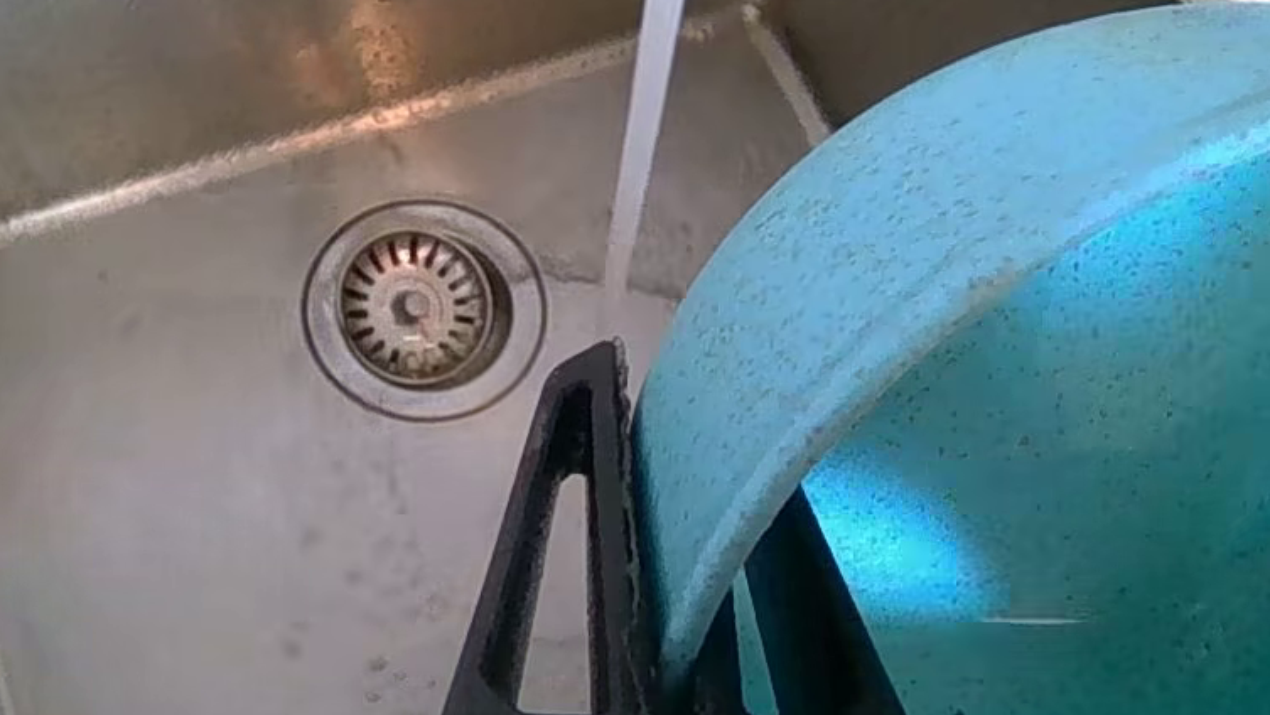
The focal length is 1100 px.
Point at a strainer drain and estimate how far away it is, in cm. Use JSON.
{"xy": [424, 307], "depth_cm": 53.7}
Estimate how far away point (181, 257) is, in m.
0.534
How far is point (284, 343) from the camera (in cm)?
52.5
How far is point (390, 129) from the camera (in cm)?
56.5
